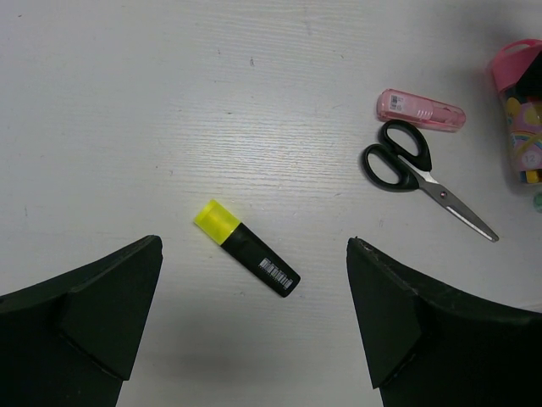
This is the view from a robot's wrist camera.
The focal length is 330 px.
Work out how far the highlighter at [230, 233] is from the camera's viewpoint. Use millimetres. 282 mm, roughly.
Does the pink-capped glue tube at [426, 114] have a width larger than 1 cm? Yes.
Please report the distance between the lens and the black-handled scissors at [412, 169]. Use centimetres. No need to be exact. I'd say 31 cm.
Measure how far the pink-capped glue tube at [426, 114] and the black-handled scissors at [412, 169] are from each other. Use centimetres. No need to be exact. About 5 cm apart.
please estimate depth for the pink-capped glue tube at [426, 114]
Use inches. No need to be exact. Depth: 12 in.
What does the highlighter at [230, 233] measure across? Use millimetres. Looks like 26 mm.
